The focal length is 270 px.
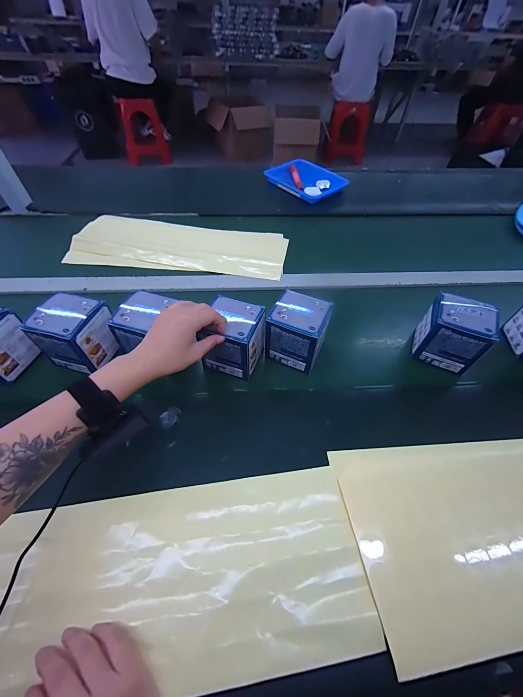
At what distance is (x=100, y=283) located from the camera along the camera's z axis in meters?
0.573

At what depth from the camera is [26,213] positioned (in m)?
0.728

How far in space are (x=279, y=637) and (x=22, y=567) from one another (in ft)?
0.860

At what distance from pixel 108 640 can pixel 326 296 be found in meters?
0.652

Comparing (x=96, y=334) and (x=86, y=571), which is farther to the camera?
(x=96, y=334)

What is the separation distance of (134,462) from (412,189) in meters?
1.082

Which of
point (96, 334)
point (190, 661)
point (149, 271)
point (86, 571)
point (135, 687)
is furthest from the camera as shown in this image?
point (149, 271)

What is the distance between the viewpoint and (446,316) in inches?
16.11

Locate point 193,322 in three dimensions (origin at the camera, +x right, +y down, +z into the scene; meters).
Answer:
(-0.081, -0.031, 0.324)

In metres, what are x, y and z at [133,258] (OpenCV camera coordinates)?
(-0.290, -0.205, 0.624)

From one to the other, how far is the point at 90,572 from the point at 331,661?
10.50 inches

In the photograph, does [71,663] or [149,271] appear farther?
[149,271]

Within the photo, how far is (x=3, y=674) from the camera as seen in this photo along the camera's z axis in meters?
0.248

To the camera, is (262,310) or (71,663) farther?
(262,310)

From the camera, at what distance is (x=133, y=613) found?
0.855 ft

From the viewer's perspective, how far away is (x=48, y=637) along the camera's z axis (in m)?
0.275

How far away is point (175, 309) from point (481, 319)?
43.4 cm

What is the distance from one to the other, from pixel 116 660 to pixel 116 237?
0.716 metres

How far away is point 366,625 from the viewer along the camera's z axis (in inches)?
10.19

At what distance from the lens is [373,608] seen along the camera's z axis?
267 mm

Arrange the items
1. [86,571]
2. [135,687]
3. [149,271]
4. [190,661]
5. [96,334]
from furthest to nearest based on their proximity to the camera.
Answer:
1. [149,271]
2. [96,334]
3. [86,571]
4. [190,661]
5. [135,687]

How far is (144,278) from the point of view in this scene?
0.585 metres

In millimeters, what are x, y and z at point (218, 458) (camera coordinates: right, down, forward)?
(-58, 146, 364)
